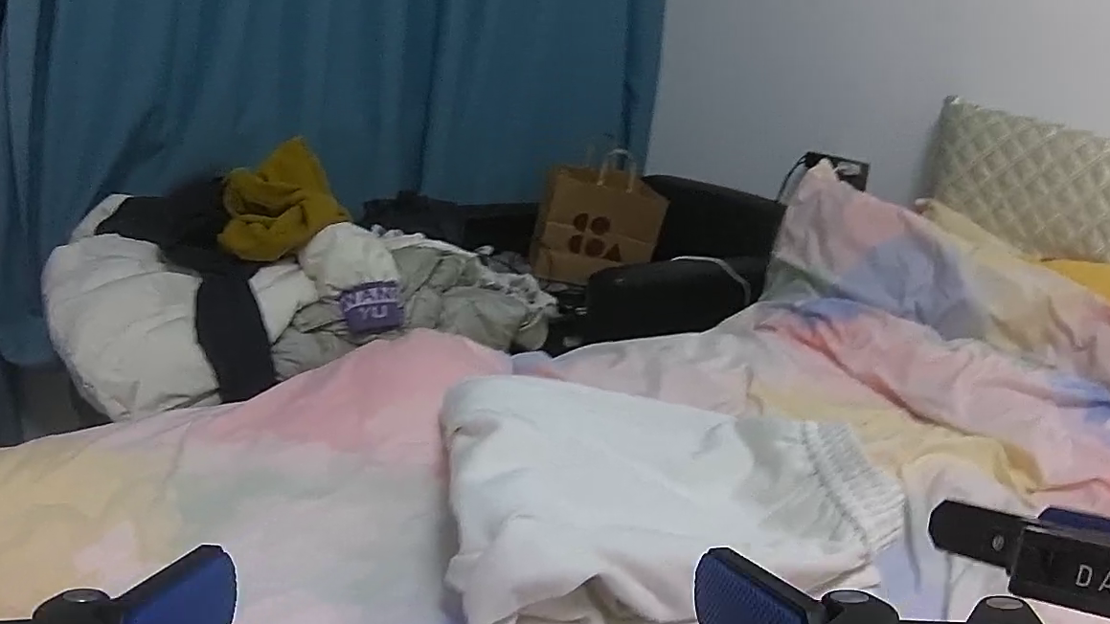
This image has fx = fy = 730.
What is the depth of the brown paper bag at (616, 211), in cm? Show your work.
Actual size ≈ 33.9 cm
Endpoints: (533, 235), (662, 198)
Size in pixels = √((662 − 533)² + (235 − 198)²) = 134 px
Depth = focal length × actual size ÷ size in pixels = 730 × 33.9 ÷ 134 = 184.7 cm
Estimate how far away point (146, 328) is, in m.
1.132
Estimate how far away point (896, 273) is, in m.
1.117
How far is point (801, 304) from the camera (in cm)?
110.3
